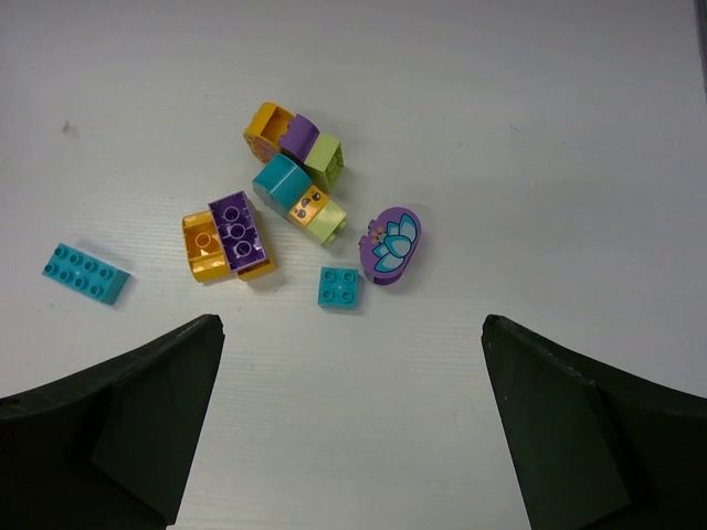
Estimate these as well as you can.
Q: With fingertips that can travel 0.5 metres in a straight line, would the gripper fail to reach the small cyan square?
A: no
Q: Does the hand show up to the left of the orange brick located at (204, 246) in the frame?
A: no
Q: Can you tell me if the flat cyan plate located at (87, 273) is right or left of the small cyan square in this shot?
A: left
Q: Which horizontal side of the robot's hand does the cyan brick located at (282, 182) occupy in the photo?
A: left
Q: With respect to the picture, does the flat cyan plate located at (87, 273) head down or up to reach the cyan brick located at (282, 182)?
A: up
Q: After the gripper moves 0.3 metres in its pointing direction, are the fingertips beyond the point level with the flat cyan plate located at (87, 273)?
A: yes
